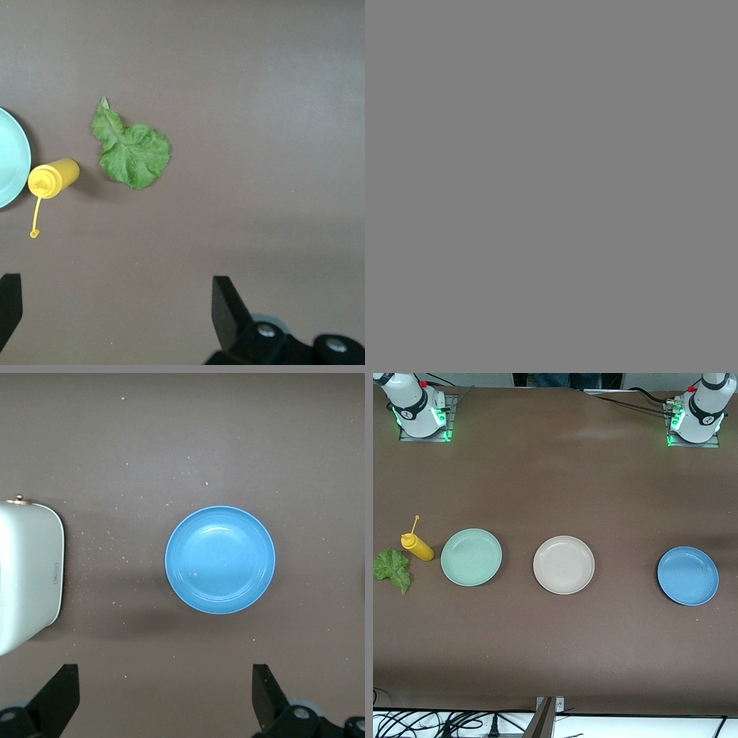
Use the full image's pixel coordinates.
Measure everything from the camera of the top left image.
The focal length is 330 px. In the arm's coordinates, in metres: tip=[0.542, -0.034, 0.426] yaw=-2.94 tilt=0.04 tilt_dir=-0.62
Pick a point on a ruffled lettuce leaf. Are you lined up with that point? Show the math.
Ruffled lettuce leaf: pixel (132, 152)
Going straight down, the gripper lands at: (139, 178)
Gap right in the picture: about -0.013 m
Gap up in the picture: about 0.047 m
Picture right, in the arm's axes = (cos(yaw), sin(yaw)) = (cos(-2.94), sin(-2.94)) = (-0.980, -0.200)
Picture up, in the arm's axes = (-sin(yaw), cos(yaw)) = (0.200, -0.980)
Move = gap right * picture right + gap up * picture up = -0.013 * (-0.980, -0.200) + 0.047 * (0.200, -0.980) = (0.022, -0.043) m
Goal = tip + move = (0.542, -0.034) + (0.022, -0.043) = (0.564, -0.077) m
Length of the move = sqrt(0.022^2 + (-0.043)^2) = 0.048 m
Lined up (within 0.02 m)? 0.048 >= 0.02, so no
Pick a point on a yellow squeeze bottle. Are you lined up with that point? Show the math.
Yellow squeeze bottle: pixel (53, 179)
Going straight down, the gripper lands at: (139, 178)
Gap right in the picture: about -0.114 m
Gap up in the picture: about 0.017 m
Picture right, in the arm's axes = (cos(yaw), sin(yaw)) = (cos(-2.94), sin(-2.94)) = (-0.980, -0.200)
Picture up, in the arm's axes = (-sin(yaw), cos(yaw)) = (0.200, -0.980)
Move = gap right * picture right + gap up * picture up = -0.114 * (-0.980, -0.200) + 0.017 * (0.200, -0.980) = (0.115, 0.006) m
Goal = tip + move = (0.542, -0.034) + (0.115, 0.006) = (0.657, -0.028) m
Length of the move = sqrt(0.115^2 + 0.006^2) = 0.115 m
Lined up (within 0.02 m)? 0.115 >= 0.02, so no
